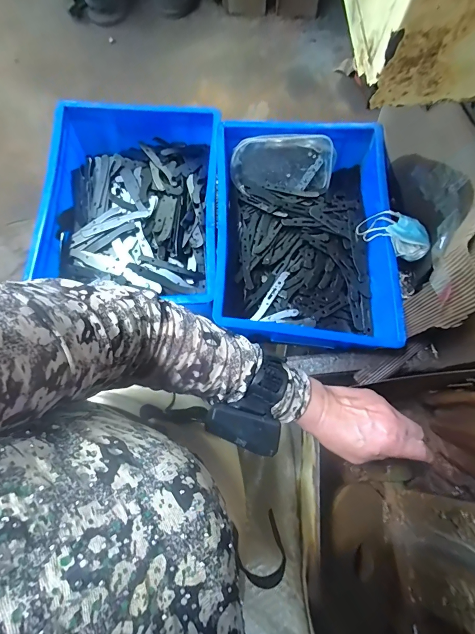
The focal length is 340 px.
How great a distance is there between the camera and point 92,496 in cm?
16.2

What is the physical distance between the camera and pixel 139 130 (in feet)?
2.272

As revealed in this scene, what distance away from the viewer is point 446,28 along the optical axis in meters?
0.247

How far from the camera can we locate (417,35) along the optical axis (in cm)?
25.2

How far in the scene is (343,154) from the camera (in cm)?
69.1

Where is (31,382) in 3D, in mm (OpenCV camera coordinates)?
(-106, 33, 176)

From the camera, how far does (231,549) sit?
0.206 meters

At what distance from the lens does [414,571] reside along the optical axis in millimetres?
480

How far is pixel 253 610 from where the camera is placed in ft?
1.553

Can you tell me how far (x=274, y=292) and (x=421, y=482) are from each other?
40.2 cm

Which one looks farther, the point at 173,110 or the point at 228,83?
the point at 228,83

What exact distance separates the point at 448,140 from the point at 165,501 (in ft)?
1.716

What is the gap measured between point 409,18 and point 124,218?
48.4 cm

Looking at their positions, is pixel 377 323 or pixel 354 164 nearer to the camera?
pixel 377 323

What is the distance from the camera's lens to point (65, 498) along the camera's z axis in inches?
6.01

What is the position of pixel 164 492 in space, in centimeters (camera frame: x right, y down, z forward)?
(-4.0, 9.6, 18.7)

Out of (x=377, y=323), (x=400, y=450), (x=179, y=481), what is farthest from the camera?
(x=377, y=323)

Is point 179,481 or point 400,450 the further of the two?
point 400,450

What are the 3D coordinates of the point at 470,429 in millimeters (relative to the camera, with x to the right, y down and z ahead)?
(326, 156, 477)

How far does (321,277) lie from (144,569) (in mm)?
549

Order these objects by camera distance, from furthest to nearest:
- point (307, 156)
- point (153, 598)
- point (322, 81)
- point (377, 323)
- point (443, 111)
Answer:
point (322, 81) > point (307, 156) > point (377, 323) > point (443, 111) > point (153, 598)

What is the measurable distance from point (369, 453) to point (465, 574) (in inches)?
9.46

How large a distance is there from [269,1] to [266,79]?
391mm
